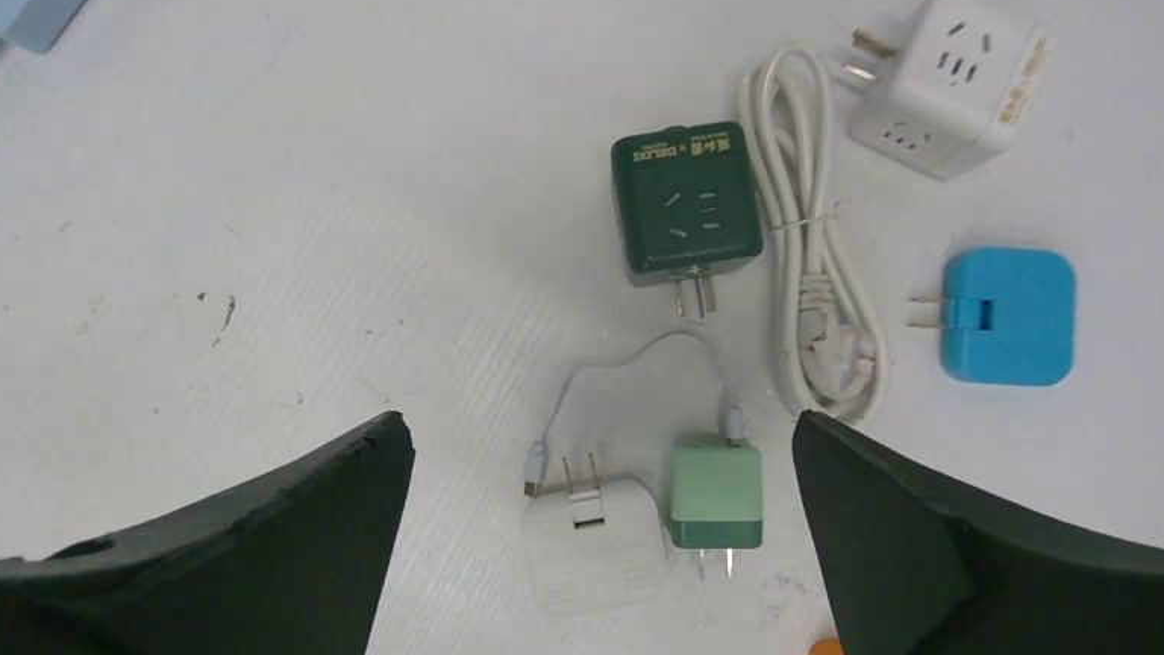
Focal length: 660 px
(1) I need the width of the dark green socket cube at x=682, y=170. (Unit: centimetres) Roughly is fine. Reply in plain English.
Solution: To fit around the dark green socket cube at x=682, y=170, the fingers should spread 6 cm.
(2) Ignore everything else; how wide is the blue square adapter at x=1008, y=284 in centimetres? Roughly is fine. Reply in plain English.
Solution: The width across the blue square adapter at x=1008, y=284 works out to 6 cm.
